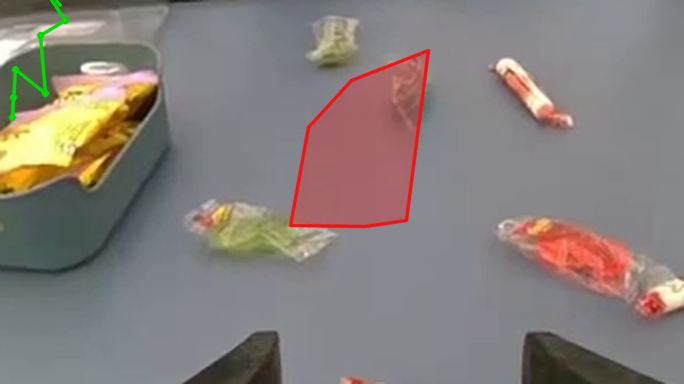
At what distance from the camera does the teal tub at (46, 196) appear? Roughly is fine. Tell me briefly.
Looks like 30 centimeters.

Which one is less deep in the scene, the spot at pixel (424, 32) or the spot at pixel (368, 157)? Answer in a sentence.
The spot at pixel (368, 157) is in front.

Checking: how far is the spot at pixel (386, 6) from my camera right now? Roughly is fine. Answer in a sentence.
The camera is 56 centimeters from the spot at pixel (386, 6).

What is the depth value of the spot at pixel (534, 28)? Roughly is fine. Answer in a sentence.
Its depth is about 50 centimeters.

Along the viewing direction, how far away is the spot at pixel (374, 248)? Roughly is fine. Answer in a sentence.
The camera is 32 centimeters from the spot at pixel (374, 248).

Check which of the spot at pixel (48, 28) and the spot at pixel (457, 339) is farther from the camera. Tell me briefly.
Probably the spot at pixel (48, 28).

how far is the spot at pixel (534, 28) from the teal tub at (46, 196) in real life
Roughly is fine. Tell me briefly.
Looks like 37 centimeters.

